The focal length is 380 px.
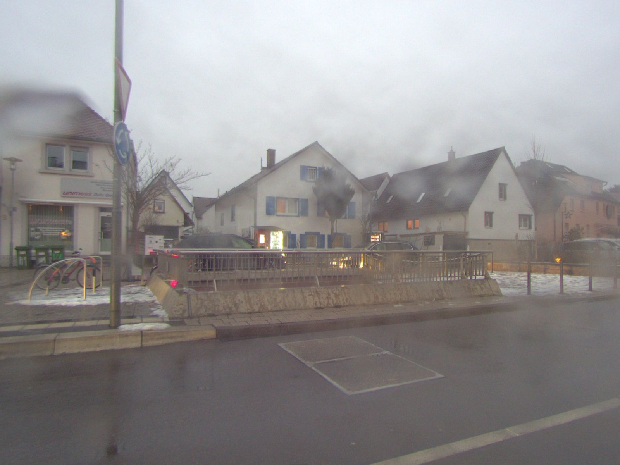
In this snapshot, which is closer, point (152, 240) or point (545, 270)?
point (545, 270)

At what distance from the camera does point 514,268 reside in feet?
60.2

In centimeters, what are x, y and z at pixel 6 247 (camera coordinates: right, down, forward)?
(-1459, 67, 1793)

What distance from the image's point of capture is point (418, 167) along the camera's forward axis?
41.8 meters

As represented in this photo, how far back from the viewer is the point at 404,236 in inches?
1319

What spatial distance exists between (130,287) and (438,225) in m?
28.8

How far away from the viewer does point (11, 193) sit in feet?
58.6

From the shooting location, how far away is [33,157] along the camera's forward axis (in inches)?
727

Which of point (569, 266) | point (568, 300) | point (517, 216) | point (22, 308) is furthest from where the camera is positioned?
point (517, 216)

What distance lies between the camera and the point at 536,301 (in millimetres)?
8908

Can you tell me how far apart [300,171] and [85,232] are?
43.7 ft

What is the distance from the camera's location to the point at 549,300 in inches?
359

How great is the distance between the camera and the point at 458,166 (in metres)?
36.1

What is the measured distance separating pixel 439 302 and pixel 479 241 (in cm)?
2641

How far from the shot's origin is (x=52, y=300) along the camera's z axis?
734 cm

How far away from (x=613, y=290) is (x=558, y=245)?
23.1ft

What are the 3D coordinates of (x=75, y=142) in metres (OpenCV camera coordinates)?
(-12.00, -4.41, 19.24)

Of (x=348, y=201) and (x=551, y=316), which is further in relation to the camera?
(x=348, y=201)

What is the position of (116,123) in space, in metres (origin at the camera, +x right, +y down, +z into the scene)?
(-2.75, -1.49, 5.36)

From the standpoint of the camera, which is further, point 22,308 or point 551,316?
point 551,316

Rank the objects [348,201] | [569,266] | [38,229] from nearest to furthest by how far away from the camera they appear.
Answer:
[569,266] < [38,229] < [348,201]

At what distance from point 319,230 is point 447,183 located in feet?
51.7

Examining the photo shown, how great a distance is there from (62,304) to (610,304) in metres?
11.8
